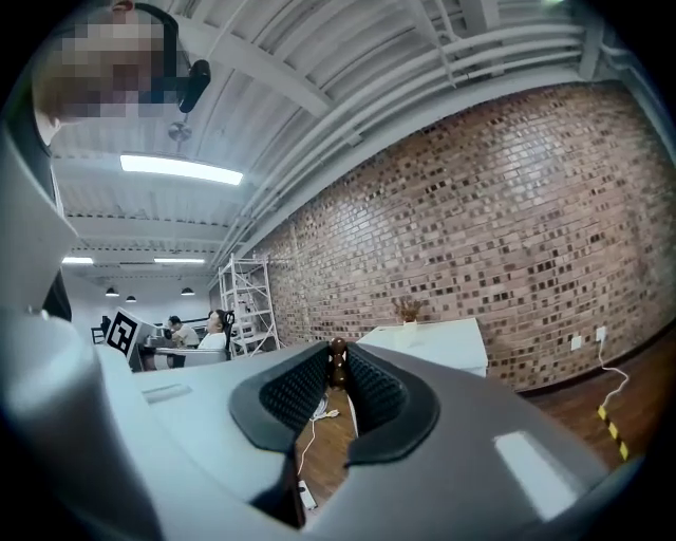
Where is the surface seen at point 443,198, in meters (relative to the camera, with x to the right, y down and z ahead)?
(0.784, -0.518, 1.024)

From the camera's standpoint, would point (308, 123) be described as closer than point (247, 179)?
Yes

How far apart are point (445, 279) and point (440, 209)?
52.0 cm

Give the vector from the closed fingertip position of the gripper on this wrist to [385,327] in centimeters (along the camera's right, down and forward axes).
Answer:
(40.5, 46.9, 119.8)

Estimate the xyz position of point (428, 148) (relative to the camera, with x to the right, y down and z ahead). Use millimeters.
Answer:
(749, -995, 1054)

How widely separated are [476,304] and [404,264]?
0.620 metres

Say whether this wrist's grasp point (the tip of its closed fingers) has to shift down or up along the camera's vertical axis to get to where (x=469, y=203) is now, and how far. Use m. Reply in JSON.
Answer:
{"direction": "up", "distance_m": 0.504}

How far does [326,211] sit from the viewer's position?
1.771 meters

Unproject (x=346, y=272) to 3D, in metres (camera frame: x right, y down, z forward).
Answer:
(0.080, 0.053, 1.597)

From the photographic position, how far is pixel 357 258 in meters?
1.517

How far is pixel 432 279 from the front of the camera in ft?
3.583

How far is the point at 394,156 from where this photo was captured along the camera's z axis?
1.249 metres

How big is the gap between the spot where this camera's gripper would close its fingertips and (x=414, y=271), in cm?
123.0

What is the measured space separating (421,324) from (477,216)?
2.953ft

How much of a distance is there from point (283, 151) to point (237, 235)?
6.277ft

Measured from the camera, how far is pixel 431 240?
1094 mm

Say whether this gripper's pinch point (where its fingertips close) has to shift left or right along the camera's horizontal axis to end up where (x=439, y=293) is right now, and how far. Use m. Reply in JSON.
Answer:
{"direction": "right", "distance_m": 0.751}

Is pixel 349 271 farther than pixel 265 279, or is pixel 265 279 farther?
pixel 265 279

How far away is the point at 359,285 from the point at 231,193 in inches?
98.08

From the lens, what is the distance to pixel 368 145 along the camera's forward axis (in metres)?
1.406

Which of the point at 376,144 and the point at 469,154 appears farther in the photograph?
the point at 376,144

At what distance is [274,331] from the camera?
2.466 metres

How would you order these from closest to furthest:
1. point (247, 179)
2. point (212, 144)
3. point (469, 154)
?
point (469, 154), point (212, 144), point (247, 179)

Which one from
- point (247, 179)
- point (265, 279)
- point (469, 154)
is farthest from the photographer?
point (265, 279)

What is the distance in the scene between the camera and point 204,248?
12.595 feet

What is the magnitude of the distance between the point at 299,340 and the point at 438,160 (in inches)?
101.70

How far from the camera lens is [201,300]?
421.0cm
